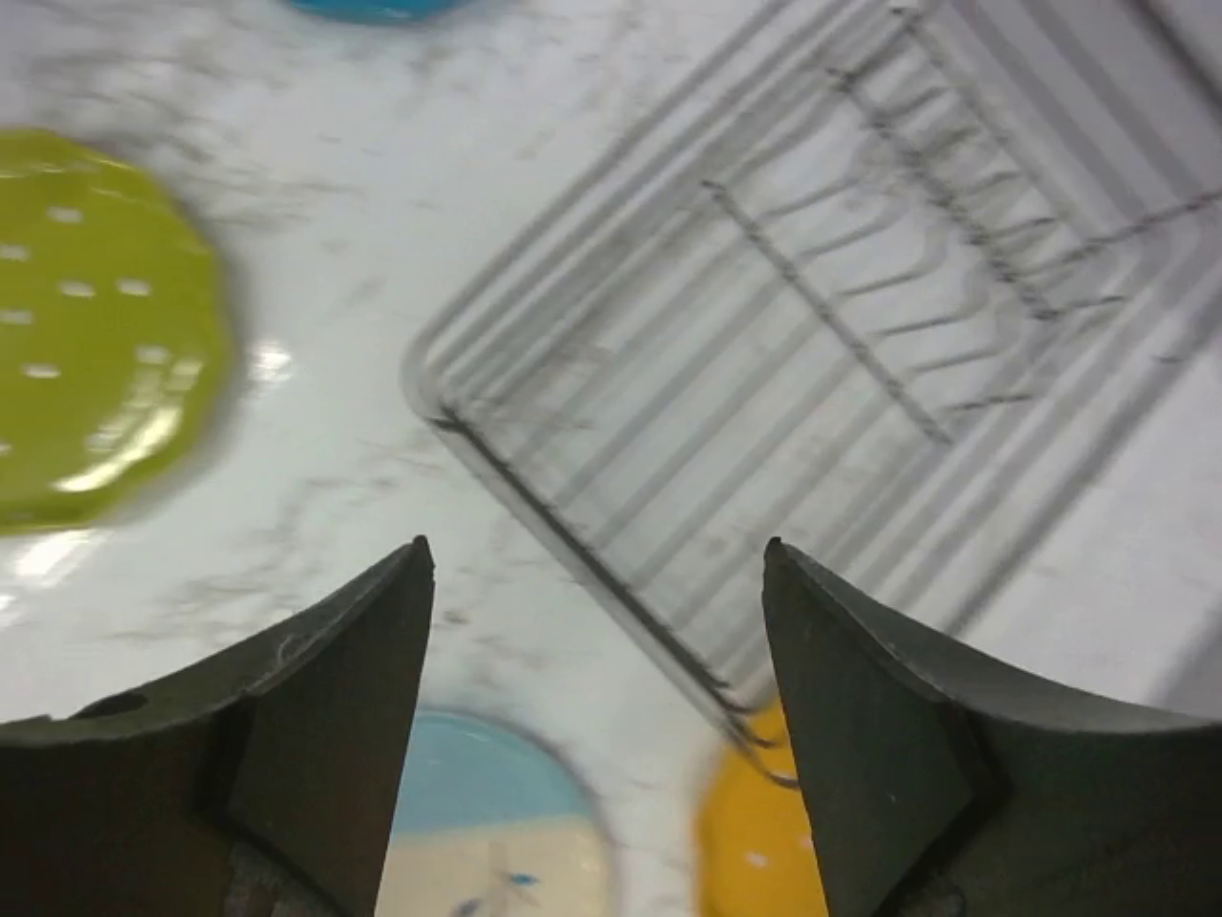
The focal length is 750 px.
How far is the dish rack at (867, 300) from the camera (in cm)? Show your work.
True span ~ 35.5 cm
Opposite edges: (675, 92), (1070, 504)
Apparent span = sqrt((1070 - 675)**2 + (504 - 92)**2) = 571 px
Distance = focal length * true span / apparent span = 750 * 35.5 / 571 = 46.6 cm
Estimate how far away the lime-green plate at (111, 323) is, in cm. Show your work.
True span ~ 16.5 cm
Opposite edges: (115, 161), (115, 501)
Apparent span = 501 - 161 = 340 px
Distance = focal length * true span / apparent span = 750 * 16.5 / 340 = 36.4 cm
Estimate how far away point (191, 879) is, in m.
0.065
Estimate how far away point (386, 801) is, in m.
0.119
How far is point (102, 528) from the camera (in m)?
0.370
